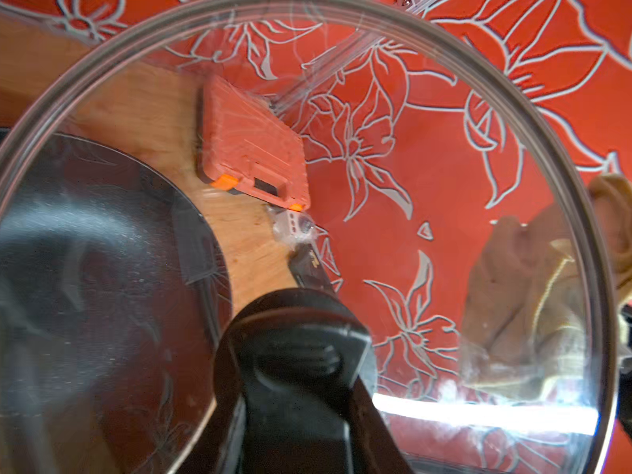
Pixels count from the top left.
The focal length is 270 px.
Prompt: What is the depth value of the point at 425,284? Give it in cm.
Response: 66.8

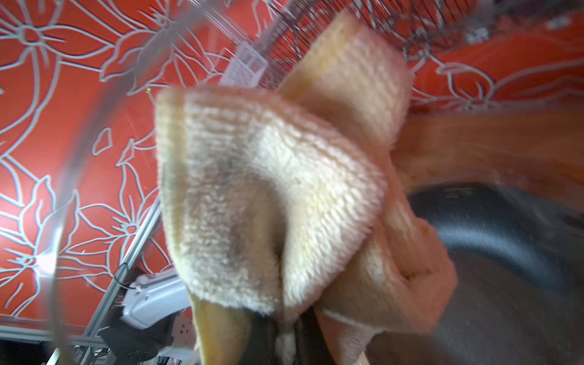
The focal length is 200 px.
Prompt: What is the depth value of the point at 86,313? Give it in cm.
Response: 64.4

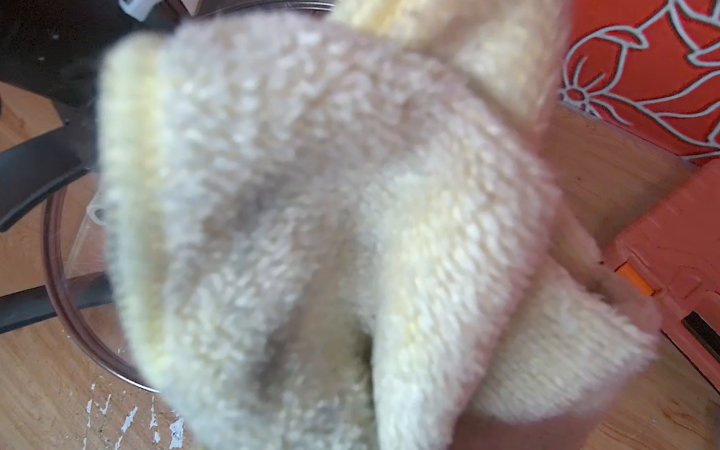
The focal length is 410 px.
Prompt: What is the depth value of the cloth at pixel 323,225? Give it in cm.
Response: 6.2

